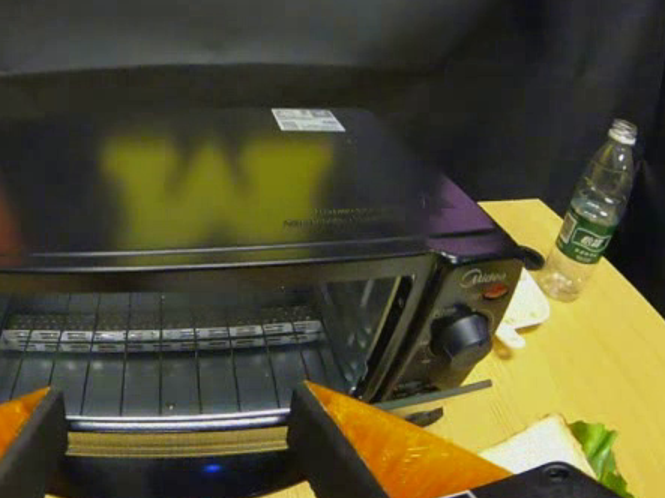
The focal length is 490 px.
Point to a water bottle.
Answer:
(592,212)

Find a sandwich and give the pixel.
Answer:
[565, 447]

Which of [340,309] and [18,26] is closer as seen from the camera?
[340,309]

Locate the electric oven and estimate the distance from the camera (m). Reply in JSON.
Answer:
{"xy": [189, 257], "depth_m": 0.168}

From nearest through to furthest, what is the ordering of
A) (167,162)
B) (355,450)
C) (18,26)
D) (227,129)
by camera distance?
(355,450) → (167,162) → (227,129) → (18,26)

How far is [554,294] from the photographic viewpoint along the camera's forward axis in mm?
468

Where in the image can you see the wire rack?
[158,356]

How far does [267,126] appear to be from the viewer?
29.0cm

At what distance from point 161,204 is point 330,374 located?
0.588ft

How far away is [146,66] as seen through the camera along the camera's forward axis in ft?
1.544

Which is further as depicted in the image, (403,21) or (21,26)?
(403,21)

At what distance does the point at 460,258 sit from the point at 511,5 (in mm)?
576

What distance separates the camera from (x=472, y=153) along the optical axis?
2.286ft

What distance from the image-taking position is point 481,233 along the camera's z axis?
214 millimetres

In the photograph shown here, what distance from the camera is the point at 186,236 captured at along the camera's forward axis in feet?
0.586

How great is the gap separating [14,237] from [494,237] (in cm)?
20.7

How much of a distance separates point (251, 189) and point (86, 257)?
0.086 meters

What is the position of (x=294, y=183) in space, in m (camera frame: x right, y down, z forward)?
(-0.017, -0.035, 0.226)

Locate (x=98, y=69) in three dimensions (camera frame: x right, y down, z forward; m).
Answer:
(-0.252, -0.230, 0.454)

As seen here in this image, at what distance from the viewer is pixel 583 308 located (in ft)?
1.531

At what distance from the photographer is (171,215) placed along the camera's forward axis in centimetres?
19.0
